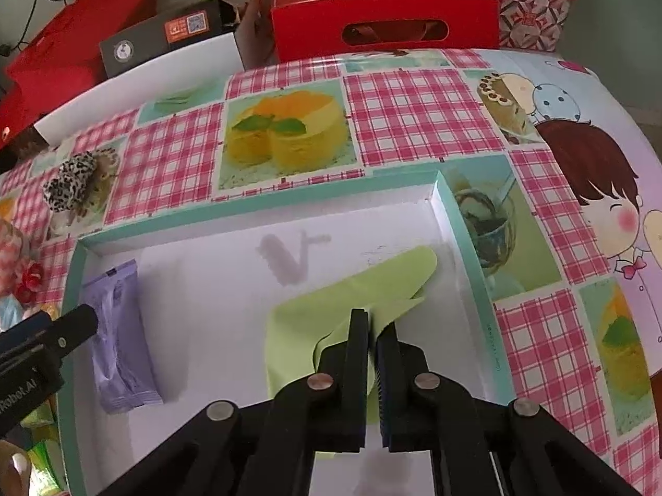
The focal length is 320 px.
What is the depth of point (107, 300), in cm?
16.8
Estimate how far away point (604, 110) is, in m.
0.27
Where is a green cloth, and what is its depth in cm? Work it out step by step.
Position in the image: (308, 323)
Endpoints: (265, 357), (436, 258)
Apparent size = sqrt((436 - 265)^2 + (357 - 258)^2) = 198 px
Actual size ≈ 11.6 cm
Distance from the camera = focal length * actual size / apparent size = 320 * 11.6 / 198 = 18.7 cm
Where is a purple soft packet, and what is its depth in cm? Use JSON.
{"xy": [125, 385], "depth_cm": 14.3}
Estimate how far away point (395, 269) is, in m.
0.19
